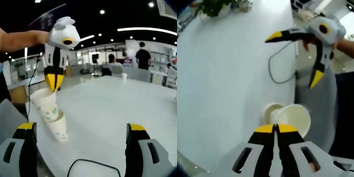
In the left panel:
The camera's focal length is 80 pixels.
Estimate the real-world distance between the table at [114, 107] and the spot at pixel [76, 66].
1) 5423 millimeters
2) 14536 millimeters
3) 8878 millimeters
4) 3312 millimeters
1
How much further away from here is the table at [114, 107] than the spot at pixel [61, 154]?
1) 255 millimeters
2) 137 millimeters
1
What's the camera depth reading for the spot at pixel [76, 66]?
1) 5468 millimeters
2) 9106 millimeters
1
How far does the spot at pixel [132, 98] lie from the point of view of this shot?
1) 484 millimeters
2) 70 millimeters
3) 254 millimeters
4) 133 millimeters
1
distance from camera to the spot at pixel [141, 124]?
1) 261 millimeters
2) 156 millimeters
1
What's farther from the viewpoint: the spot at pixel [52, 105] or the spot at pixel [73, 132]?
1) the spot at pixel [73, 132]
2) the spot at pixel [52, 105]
1
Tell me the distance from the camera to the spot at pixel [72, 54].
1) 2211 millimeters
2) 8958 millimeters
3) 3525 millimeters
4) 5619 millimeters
4
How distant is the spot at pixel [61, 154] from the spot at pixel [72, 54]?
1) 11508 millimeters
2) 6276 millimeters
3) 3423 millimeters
2
